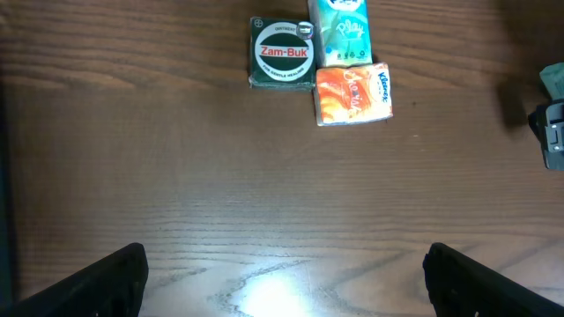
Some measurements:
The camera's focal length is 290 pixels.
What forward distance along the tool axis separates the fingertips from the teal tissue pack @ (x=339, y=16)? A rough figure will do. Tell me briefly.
About 0.23m along the axis.
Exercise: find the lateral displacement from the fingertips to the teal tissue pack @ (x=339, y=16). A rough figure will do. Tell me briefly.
Close to 0.05m to the right.
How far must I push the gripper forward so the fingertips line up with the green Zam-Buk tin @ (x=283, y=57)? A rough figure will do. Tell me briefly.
About 0.21m along the axis.
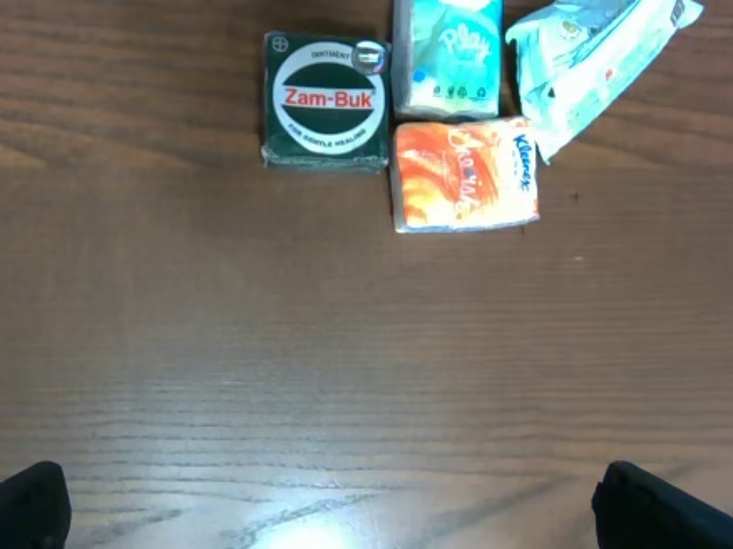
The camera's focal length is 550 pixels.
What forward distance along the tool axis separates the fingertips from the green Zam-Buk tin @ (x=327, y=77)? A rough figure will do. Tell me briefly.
About 0.22m along the axis.
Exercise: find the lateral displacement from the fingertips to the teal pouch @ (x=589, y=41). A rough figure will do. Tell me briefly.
Close to 0.13m to the right.
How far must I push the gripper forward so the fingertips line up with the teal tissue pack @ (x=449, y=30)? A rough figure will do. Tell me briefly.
About 0.23m along the axis.
